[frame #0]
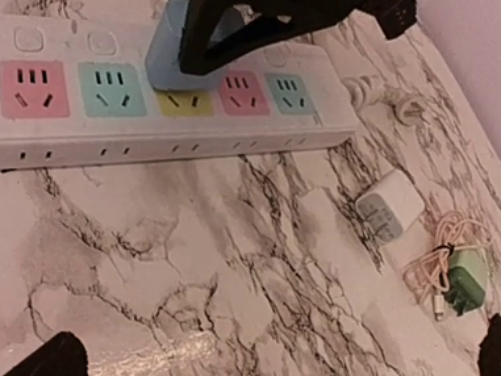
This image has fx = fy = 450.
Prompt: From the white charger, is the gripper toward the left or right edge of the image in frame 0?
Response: left

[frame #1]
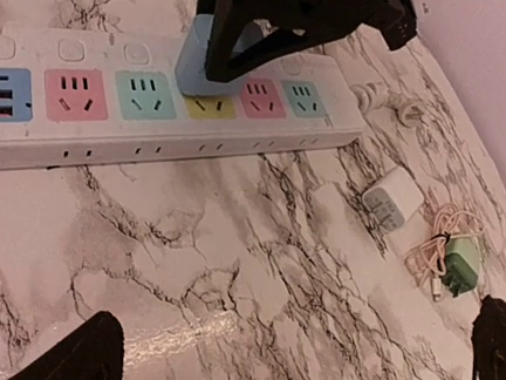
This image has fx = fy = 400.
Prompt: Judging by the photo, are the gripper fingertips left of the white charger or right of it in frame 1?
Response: left

